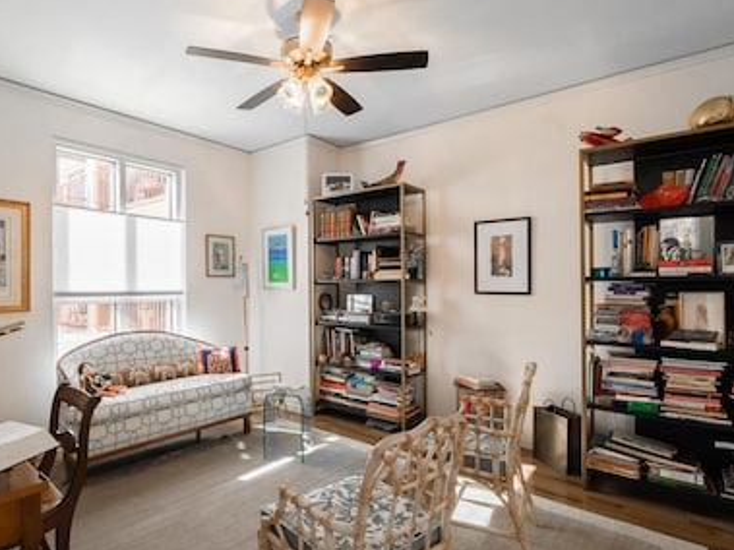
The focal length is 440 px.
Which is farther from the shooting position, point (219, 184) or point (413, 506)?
point (219, 184)

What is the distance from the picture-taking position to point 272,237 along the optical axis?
4715 millimetres

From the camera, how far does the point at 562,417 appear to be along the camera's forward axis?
10.8 feet

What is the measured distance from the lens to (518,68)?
3310mm

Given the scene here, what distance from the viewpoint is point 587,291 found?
11.2 feet

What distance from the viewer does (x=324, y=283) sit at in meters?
4.59

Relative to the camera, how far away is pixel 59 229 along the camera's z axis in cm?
330

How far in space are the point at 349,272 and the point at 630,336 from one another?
231 centimetres

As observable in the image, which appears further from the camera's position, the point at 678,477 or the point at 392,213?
the point at 392,213

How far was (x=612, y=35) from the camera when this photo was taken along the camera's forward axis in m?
2.97

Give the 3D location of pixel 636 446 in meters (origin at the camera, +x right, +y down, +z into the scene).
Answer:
(1.63, 1.08, 3.01)

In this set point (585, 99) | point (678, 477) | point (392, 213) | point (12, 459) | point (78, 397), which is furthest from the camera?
point (392, 213)

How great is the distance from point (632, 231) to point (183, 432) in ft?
11.5

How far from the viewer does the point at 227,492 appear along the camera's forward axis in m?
2.69

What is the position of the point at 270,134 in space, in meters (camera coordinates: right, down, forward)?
(-1.02, -1.40, 4.36)

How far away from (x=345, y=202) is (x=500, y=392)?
2323 mm

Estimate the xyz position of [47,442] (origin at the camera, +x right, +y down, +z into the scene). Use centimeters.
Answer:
(-100, 52, 122)

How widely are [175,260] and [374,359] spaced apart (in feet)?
7.12

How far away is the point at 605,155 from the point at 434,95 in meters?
1.29

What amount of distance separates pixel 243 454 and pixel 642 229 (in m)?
3.24

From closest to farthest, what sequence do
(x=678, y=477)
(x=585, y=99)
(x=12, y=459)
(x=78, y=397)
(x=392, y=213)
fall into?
(x=12, y=459) → (x=78, y=397) → (x=678, y=477) → (x=585, y=99) → (x=392, y=213)

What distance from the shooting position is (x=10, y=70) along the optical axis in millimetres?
2822

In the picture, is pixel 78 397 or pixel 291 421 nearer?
pixel 78 397
